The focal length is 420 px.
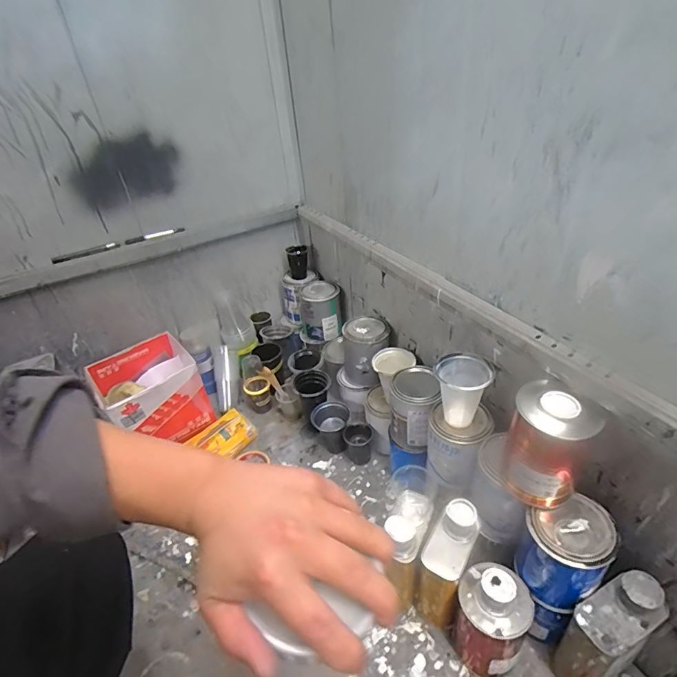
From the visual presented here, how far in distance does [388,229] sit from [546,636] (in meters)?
0.751

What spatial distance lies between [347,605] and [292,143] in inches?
40.26

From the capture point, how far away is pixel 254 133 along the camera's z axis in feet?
3.743

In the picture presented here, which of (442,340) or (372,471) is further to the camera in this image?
(372,471)

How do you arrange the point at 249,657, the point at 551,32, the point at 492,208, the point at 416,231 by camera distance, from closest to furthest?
the point at 249,657, the point at 551,32, the point at 492,208, the point at 416,231

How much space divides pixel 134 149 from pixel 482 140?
734 mm

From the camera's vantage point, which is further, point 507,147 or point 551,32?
point 507,147

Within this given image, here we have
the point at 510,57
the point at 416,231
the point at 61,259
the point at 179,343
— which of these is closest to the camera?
the point at 510,57

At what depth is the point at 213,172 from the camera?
1.113 meters

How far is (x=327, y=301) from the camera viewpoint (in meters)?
1.107

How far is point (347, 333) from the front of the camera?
0.972m

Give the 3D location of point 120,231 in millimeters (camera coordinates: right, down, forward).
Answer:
(-524, -256, 1019)

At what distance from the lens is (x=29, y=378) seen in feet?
0.973

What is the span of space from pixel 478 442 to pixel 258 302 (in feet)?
2.583

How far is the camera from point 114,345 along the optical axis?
3.725 ft

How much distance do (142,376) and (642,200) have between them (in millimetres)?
1150

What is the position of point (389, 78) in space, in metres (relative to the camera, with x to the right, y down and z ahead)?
(0.085, -0.434, 0.708)

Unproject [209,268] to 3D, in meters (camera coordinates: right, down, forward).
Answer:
(-0.342, -0.186, 1.126)

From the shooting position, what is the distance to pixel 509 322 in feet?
2.018

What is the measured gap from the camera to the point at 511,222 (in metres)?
0.581

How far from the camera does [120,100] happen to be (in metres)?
0.832

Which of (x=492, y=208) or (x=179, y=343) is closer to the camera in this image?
(x=492, y=208)

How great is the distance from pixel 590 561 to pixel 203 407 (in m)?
0.860
